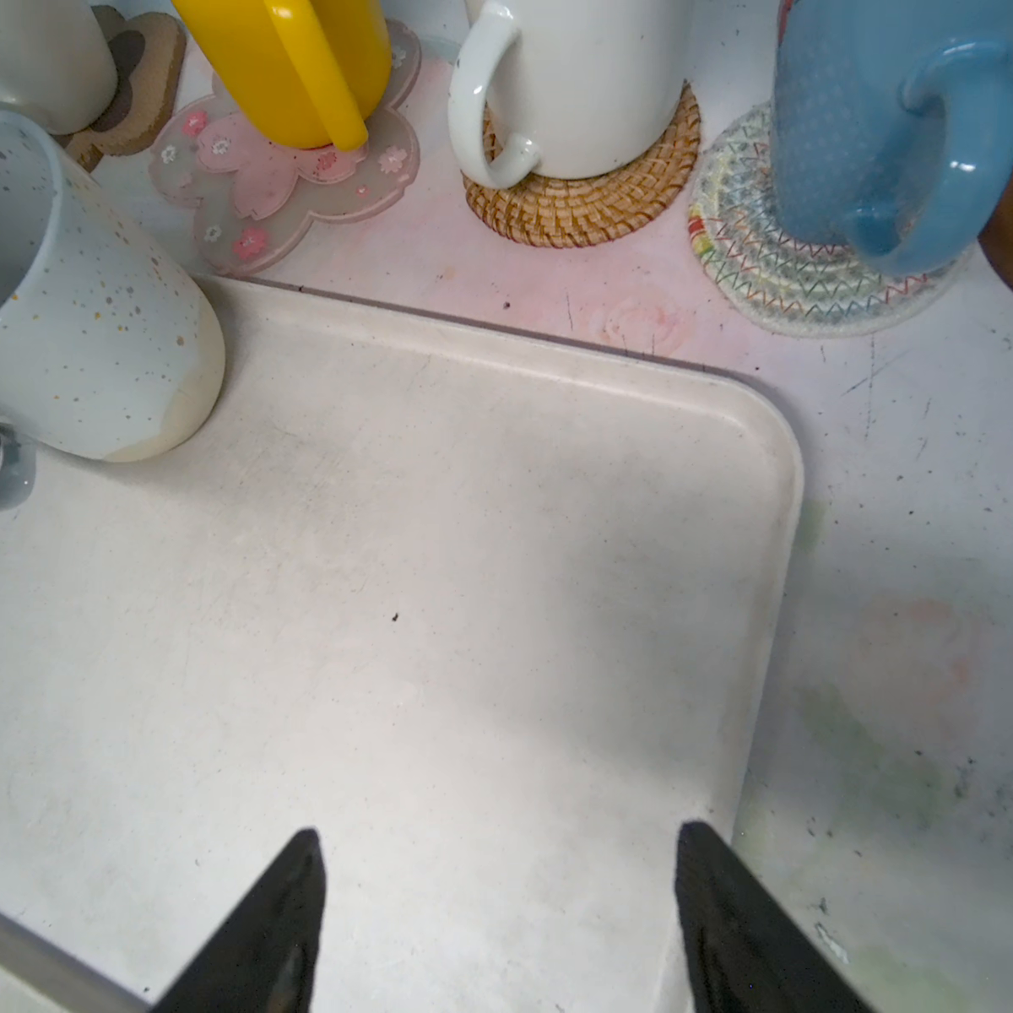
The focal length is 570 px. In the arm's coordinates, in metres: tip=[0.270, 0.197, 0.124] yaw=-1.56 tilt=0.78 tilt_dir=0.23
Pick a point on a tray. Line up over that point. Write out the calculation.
Tray: pixel (374, 614)
Where the gripper would land: (555, 780)
Gap right in the image ≈ -0.069 m
Gap up in the image ≈ 0.055 m
Image right, in the arm's axes = (cos(yaw), sin(yaw)) = (cos(-1.56), sin(-1.56)) = (0.011, -1.000)
Image up, in the arm's axes = (-sin(yaw), cos(yaw)) = (1.000, 0.011)
Move = gap right * image right + gap up * image up = -0.069 * (0.011, -1.000) + 0.055 * (1.000, 0.011) = (0.054, 0.070) m
Target = tip + move = (0.270, 0.197) + (0.054, 0.070) = (0.324, 0.267) m
Distance to move = sqrt(0.054^2 + 0.070^2) = 0.088 m
Already lined up (within 0.02 m)? 0.088 >= 0.02, so no
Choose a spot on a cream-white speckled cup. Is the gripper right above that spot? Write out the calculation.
Cream-white speckled cup: pixel (22, 288)
Where the gripper would land: (555, 780)
Gap right in the image ≈ -0.154 m
Gap up in the image ≈ 0.138 m
Image right, in the arm's axes = (cos(yaw), sin(yaw)) = (cos(-1.56), sin(-1.56)) = (0.011, -1.000)
Image up, in the arm's axes = (-sin(yaw), cos(yaw)) = (1.000, 0.011)
Move = gap right * image right + gap up * image up = -0.154 * (0.011, -1.000) + 0.138 * (1.000, 0.011) = (0.136, 0.156) m
Target = tip + move = (0.270, 0.197) + (0.136, 0.156) = (0.406, 0.353) m
Distance to move = sqrt(0.136^2 + 0.156^2) = 0.207 m
Lined up (within 0.02 m)? 0.207 >= 0.02, so no
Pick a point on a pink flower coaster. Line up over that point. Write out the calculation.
Pink flower coaster: pixel (268, 177)
Where the gripper would land: (555, 780)
Gap right in the image ≈ -0.142 m
Gap up in the image ≈ 0.269 m
Image right, in the arm's axes = (cos(yaw), sin(yaw)) = (cos(-1.56), sin(-1.56)) = (0.011, -1.000)
Image up, in the arm's axes = (-sin(yaw), cos(yaw)) = (1.000, 0.011)
Move = gap right * image right + gap up * image up = -0.142 * (0.011, -1.000) + 0.269 * (1.000, 0.011) = (0.267, 0.145) m
Target = tip + move = (0.270, 0.197) + (0.267, 0.145) = (0.537, 0.342) m
Distance to move = sqrt(0.267^2 + 0.145^2) = 0.304 m
Already lined up (within 0.02 m)? 0.304 >= 0.02, so no
